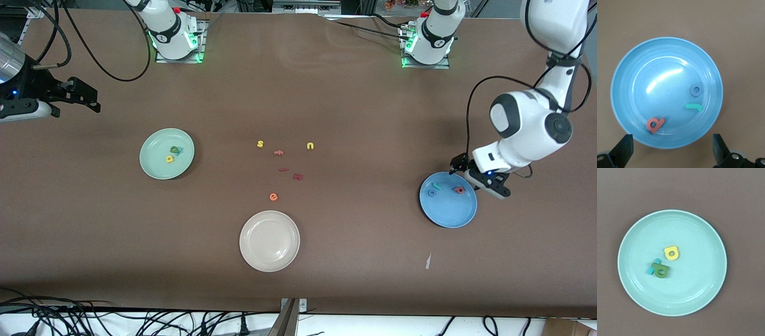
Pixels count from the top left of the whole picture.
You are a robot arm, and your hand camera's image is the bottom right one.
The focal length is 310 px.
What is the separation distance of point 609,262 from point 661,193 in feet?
0.55

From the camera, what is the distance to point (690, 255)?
1.885 ft

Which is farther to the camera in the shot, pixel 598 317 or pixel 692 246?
pixel 598 317

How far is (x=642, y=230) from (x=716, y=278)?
0.16 meters

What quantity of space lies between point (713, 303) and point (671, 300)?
8.1 centimetres

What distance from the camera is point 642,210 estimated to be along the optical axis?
566 mm

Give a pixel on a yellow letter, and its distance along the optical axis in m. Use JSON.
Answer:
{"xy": [671, 253], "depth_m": 0.574}

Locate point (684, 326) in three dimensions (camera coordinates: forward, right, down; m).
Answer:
(0.608, 0.007, 0.146)

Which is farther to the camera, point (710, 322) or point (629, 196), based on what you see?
point (710, 322)

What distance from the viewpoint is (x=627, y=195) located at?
22.13 inches

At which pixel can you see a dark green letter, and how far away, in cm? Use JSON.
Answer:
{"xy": [662, 271], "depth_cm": 57.8}

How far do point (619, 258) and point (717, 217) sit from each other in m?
0.19

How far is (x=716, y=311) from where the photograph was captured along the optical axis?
59.8 centimetres

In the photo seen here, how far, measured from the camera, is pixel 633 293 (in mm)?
579

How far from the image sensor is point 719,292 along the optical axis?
59.0cm

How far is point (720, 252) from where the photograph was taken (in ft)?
1.83

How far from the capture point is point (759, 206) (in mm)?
555

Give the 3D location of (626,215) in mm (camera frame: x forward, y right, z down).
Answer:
(569, -101, -69)
